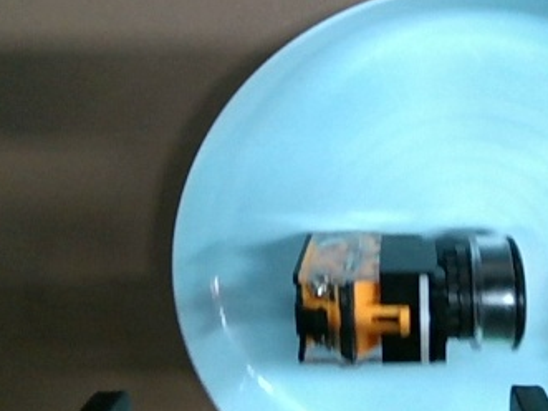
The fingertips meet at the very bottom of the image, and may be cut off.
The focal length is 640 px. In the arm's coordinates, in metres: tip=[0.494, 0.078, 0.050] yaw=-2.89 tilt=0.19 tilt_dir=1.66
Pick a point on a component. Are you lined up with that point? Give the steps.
Component: at (386, 297)
Spot straight below the gripper: (331, 353)
Offset right in the image ≈ 0.016 m
Offset up in the image ≈ 0.018 m
Image right, in the arm's axes = (cos(yaw), sin(yaw)) = (cos(-2.89), sin(-2.89)) = (-0.969, -0.249)
Image up, in the arm's axes = (-sin(yaw), cos(yaw)) = (0.249, -0.969)
Move = offset right · image right + offset up · image up = 0.016 · (-0.969, -0.249) + 0.018 · (0.249, -0.969) = (-0.011, -0.021) m
Goal = tip + move = (0.494, 0.078) + (-0.011, -0.021) = (0.483, 0.057) m
Length of the move = √((-0.011)² + (-0.021)²) = 0.024 m
Lined up (within 0.02 m)? 0.024 ≥ 0.02, so no
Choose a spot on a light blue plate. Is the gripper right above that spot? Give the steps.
Light blue plate: at (515, 110)
Spot straight below the gripper: (331, 353)
Offset right in the image ≈ 0.057 m
Offset up in the image ≈ 0.064 m
Image right, in the arm's axes = (cos(yaw), sin(yaw)) = (cos(-2.89), sin(-2.89)) = (-0.969, -0.249)
Image up, in the arm's axes = (-sin(yaw), cos(yaw)) = (0.249, -0.969)
Move = offset right · image right + offset up · image up = 0.057 · (-0.969, -0.249) + 0.064 · (0.249, -0.969) = (-0.039, -0.076) m
Goal = tip + move = (0.494, 0.078) + (-0.039, -0.076) = (0.455, 0.002) m
Length of the move = √((-0.039)² + (-0.076)²) = 0.085 m
Lined up (within 0.02 m)? 0.085 ≥ 0.02, so no
